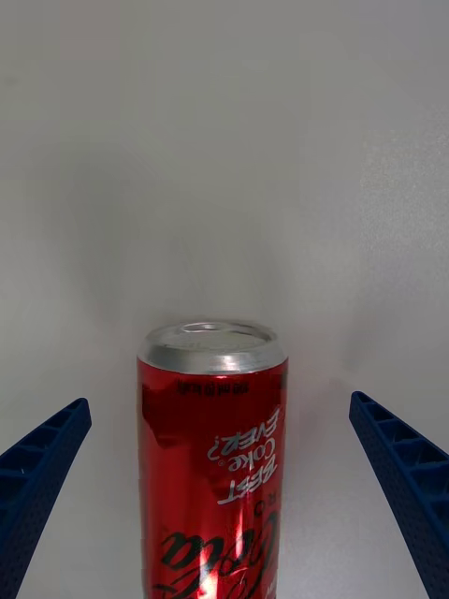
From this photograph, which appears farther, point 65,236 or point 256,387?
point 65,236

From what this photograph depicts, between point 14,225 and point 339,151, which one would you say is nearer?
point 339,151

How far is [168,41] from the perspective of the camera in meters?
0.141

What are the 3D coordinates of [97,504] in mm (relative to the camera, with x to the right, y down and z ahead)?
(-61, 99, 178)

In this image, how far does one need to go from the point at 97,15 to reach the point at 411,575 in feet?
0.877

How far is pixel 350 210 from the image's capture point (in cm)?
14.1

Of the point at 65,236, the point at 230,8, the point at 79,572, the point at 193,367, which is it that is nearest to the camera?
the point at 193,367

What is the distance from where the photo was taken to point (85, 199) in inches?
6.13

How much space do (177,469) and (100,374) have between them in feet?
0.236

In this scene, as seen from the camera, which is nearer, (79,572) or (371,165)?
(371,165)

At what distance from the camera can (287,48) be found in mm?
135

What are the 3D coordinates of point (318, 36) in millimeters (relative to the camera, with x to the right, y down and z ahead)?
(35, -97, 133)

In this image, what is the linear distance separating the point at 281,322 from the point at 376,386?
4.7cm

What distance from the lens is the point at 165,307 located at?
15.8 cm

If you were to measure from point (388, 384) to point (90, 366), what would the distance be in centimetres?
12.9

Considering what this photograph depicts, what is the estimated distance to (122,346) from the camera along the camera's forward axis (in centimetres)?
16.3

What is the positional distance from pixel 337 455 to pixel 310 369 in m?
0.040

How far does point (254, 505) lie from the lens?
116 mm

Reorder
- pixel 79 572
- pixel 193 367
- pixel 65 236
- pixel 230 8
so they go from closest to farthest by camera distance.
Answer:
pixel 193 367
pixel 230 8
pixel 65 236
pixel 79 572

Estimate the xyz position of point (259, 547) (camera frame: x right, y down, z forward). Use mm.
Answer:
(12, 81, 120)

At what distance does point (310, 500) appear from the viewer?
0.161 meters

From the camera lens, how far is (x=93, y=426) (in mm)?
172
